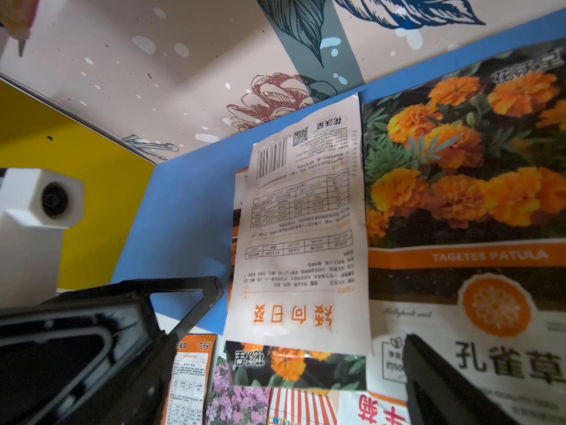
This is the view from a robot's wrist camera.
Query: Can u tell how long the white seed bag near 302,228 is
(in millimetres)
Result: 171 mm
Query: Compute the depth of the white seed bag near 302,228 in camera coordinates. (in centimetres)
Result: 17.6 cm
